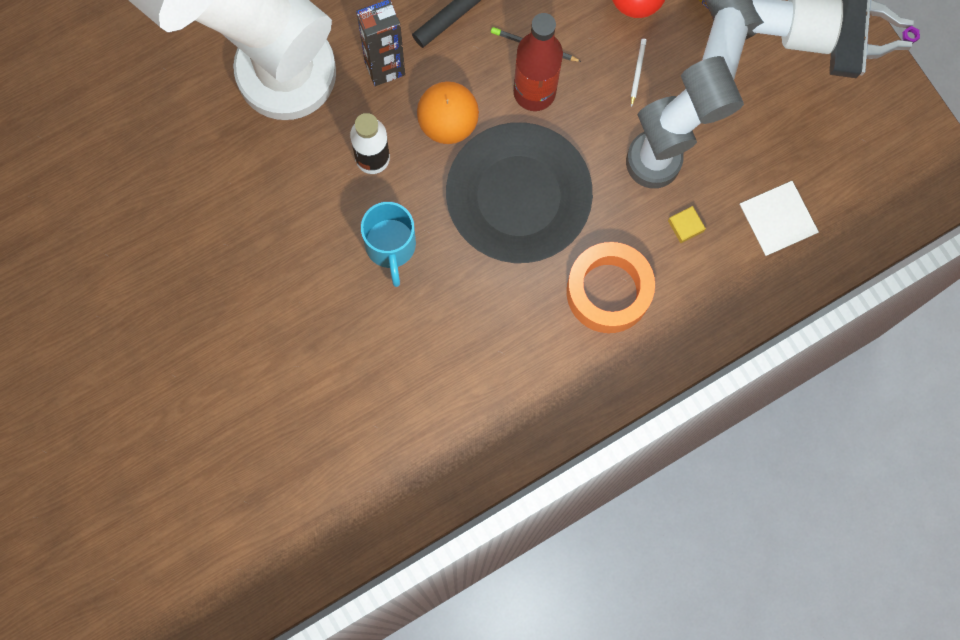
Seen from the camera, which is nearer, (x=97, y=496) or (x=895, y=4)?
(x=97, y=496)

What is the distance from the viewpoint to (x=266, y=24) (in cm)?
179.5

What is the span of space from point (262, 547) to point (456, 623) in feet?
2.748

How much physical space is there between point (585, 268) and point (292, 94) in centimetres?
46.6

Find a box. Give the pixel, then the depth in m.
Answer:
[381,42], 1.948 m

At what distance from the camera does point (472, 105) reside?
6.608 feet

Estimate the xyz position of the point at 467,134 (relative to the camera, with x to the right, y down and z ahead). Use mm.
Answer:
(-17, -251, 2028)

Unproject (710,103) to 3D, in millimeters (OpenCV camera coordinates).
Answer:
(278, -261, 1810)

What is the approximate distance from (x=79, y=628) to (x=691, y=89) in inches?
40.61

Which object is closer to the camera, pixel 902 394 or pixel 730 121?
pixel 730 121

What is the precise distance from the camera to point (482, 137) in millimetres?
2051

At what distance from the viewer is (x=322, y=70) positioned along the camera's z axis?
6.734 feet

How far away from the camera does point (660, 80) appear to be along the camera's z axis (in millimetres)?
2093

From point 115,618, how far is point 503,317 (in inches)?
25.16

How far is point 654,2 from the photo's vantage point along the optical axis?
2.057m

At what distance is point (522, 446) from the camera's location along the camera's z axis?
1983mm

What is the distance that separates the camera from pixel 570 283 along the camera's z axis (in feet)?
6.499

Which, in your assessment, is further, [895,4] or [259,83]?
[895,4]

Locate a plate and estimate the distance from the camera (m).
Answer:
(519, 192), 2.052 m
